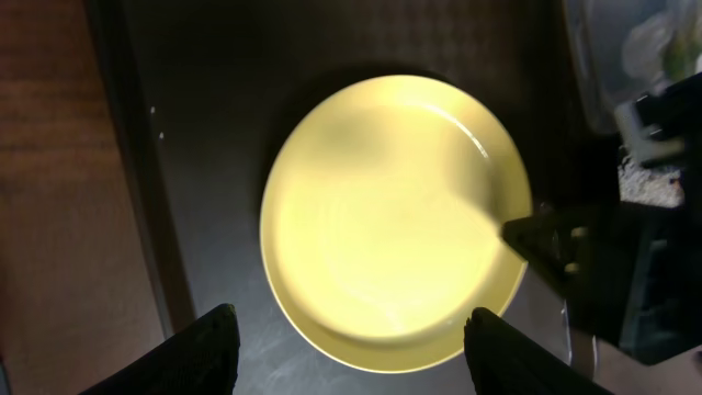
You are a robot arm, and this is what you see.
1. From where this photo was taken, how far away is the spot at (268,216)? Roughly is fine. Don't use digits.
Twenty-one centimetres.
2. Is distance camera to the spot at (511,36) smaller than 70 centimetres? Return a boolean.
True
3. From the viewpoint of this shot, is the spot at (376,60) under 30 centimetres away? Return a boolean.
True
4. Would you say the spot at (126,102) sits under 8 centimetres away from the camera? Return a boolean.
False
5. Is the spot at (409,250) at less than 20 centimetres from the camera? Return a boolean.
False
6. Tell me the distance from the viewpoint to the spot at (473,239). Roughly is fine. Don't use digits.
Twenty-five centimetres.
